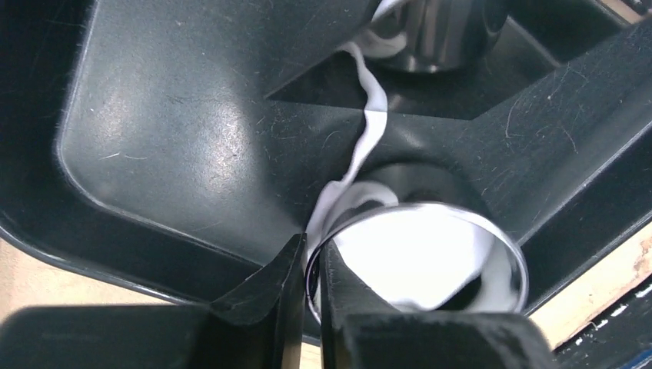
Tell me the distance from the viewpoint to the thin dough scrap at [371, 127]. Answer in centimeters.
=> roughly 13.3 centimeters
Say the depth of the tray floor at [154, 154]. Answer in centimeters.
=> roughly 12.9 centimeters
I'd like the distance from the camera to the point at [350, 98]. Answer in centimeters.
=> roughly 12.7 centimeters
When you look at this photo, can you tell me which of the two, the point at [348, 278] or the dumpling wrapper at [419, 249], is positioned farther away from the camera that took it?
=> the dumpling wrapper at [419, 249]
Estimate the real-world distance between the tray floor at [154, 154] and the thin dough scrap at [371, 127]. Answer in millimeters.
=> roughly 87 millimeters
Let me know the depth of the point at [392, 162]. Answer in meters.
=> roughly 0.142 meters
